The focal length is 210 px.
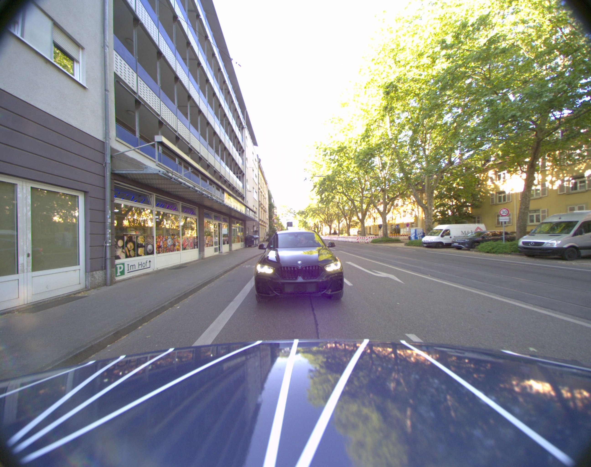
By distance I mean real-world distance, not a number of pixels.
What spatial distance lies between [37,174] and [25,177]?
0.19 metres

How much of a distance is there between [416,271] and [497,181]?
1195 inches

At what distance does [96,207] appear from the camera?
214 inches

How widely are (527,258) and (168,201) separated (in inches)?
787

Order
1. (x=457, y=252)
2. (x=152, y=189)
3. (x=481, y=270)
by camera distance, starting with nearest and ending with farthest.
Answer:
(x=152, y=189) → (x=481, y=270) → (x=457, y=252)

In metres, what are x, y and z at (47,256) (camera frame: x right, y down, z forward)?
(-5.34, 0.44, 4.45)

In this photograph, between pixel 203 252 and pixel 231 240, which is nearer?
pixel 203 252

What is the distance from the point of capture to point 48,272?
4.45m

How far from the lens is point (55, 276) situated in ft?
14.9

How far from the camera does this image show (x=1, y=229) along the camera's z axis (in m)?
3.73

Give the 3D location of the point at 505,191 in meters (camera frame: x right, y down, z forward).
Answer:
(26.92, -5.74, 26.72)

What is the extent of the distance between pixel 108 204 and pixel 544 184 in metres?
36.6

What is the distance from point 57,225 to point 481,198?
38.9 metres

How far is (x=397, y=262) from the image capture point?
11313mm

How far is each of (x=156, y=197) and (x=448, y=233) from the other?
2418 cm

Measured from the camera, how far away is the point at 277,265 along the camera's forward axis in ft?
14.1

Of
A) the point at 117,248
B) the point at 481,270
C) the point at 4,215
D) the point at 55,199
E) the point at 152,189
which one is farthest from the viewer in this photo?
the point at 481,270

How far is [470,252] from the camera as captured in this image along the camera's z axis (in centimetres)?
1635

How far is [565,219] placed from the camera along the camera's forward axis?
11529 mm

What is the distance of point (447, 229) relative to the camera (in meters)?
20.2

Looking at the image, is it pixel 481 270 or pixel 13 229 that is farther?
pixel 481 270

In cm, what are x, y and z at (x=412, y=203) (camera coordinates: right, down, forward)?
(2550, -715, 4570)

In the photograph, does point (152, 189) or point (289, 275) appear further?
point (152, 189)
